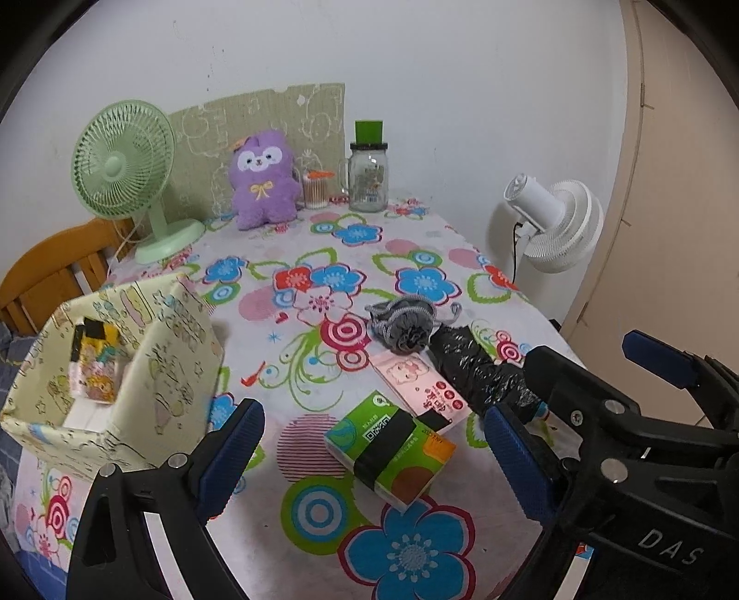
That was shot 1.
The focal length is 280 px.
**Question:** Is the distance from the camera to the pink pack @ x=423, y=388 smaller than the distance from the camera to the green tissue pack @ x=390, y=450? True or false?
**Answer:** False.

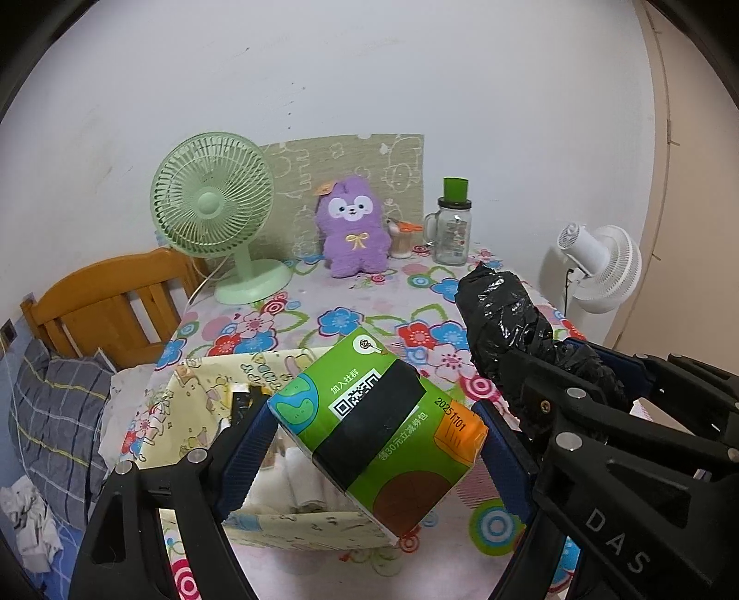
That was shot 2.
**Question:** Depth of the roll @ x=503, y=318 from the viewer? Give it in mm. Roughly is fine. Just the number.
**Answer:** 124

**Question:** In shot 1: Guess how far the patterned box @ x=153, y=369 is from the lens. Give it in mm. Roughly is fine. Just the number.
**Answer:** 130

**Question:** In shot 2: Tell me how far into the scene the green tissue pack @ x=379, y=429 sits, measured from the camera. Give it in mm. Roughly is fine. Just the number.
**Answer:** 96

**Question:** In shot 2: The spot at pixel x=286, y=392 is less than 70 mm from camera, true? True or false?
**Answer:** False.

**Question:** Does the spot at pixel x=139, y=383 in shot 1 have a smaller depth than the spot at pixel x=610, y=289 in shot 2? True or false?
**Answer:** True.

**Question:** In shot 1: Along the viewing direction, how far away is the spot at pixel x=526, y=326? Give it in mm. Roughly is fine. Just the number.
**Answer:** 287

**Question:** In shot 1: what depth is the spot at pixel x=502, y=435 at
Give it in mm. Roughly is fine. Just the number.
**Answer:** 88

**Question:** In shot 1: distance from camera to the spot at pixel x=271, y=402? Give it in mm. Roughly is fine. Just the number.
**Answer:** 216

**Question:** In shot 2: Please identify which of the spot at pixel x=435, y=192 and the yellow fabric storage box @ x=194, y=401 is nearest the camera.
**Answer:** yellow fabric storage box @ x=194, y=401

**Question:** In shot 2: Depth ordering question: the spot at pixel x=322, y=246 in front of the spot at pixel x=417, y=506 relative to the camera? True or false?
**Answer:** False.

